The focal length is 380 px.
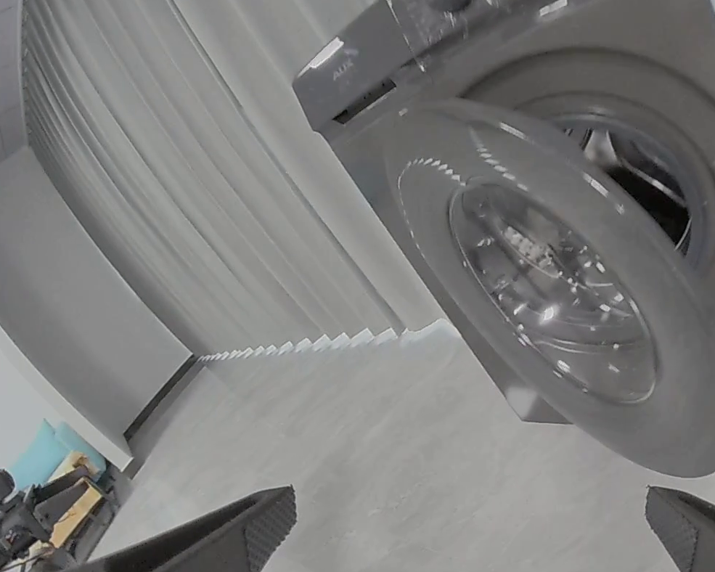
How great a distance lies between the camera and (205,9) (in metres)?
1.01

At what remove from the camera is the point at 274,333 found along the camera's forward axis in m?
2.27

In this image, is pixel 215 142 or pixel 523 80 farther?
pixel 215 142

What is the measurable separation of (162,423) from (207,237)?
6.389 ft

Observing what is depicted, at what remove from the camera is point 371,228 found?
1263 millimetres

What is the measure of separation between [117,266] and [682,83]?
4027 millimetres

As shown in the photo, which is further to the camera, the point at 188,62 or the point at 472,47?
the point at 188,62

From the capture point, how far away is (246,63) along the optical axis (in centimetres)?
107.5

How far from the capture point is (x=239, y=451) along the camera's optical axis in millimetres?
1701

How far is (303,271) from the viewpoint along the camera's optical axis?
1641mm

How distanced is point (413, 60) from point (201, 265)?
80.41 inches

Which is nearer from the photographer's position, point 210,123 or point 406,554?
point 406,554

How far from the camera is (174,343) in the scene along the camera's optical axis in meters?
3.67

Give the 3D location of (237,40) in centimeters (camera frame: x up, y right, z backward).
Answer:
(71.8, -38.8, -102.7)

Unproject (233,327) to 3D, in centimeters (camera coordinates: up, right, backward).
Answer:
(-26.6, -84.2, -256.8)

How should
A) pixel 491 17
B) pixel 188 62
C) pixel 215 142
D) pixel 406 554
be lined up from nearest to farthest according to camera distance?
1. pixel 491 17
2. pixel 406 554
3. pixel 188 62
4. pixel 215 142

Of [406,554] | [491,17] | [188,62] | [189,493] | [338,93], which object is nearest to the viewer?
[491,17]

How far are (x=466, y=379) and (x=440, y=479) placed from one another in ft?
1.09

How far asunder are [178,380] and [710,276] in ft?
13.61

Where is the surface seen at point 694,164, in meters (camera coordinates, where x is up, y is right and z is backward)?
(0.138, 0.345, -0.285)

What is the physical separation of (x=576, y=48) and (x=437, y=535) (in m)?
0.89

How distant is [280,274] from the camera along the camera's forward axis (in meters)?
1.75

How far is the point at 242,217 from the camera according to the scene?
1.64 meters
